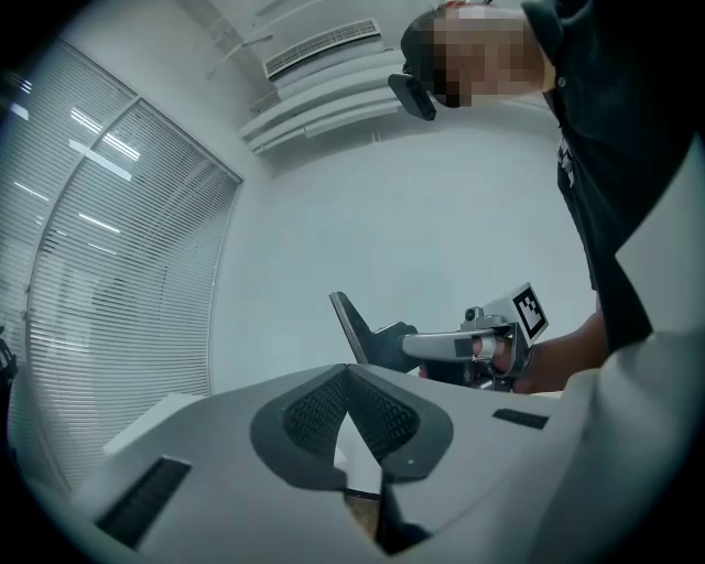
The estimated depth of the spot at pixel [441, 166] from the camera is 92.1 cm.
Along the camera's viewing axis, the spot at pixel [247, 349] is 104.3 cm out.
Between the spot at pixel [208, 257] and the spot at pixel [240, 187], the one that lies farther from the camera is the spot at pixel [240, 187].
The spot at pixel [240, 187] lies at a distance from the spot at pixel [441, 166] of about 147.0 cm.
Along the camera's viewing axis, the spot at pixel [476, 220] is 78.8 cm out.
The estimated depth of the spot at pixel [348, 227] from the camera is 102.1 cm.
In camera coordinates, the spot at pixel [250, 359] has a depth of 104.0 cm.
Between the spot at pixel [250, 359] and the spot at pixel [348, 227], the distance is 116.4 cm.
